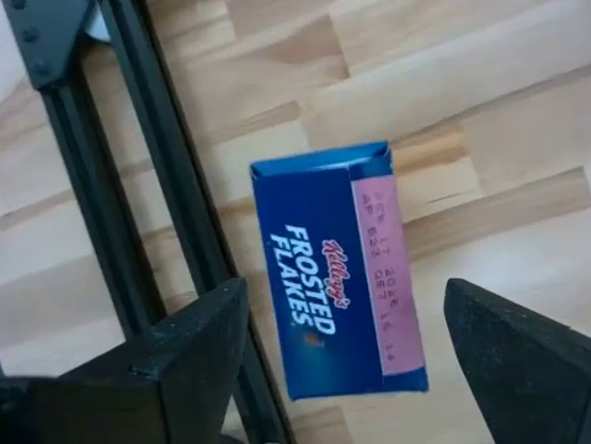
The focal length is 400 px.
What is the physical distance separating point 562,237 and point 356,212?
0.539 ft

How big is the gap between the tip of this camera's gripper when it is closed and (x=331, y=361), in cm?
2.0

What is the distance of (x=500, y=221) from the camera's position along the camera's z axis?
0.702 feet

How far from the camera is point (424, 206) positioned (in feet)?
0.728

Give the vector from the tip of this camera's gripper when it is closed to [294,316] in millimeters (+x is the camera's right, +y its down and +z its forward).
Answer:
(-15, 6, 3)

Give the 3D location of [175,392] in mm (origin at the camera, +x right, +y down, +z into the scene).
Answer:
(-19, 27, 64)

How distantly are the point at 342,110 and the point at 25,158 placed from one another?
8.28 inches

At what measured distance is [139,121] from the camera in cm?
23.1

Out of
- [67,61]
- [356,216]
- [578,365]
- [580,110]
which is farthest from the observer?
[67,61]

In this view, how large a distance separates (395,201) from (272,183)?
3.4 centimetres

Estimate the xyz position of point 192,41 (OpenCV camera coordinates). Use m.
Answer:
(-0.062, -0.108, 0.242)

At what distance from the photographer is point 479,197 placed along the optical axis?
0.215m

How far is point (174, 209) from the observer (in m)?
0.228

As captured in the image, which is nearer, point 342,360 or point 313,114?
point 342,360

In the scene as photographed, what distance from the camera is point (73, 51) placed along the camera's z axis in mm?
233

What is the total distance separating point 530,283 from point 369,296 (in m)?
0.153

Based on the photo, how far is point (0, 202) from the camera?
0.276 meters

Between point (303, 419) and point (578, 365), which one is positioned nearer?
point (578, 365)

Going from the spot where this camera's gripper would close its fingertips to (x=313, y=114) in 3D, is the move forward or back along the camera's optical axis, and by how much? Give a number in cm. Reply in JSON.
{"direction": "forward", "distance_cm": 12.2}

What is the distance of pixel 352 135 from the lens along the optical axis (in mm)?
227

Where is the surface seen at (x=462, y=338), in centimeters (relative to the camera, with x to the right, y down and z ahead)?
(4.0, 2.8, 9.4)

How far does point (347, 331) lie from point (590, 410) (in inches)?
2.38

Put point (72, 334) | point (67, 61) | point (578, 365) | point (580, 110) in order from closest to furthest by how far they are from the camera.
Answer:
point (578, 365), point (580, 110), point (67, 61), point (72, 334)

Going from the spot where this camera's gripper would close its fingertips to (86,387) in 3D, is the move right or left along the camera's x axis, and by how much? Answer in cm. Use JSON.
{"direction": "left", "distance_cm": 3.7}

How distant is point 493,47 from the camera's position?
0.208 m

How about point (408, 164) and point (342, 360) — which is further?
point (408, 164)
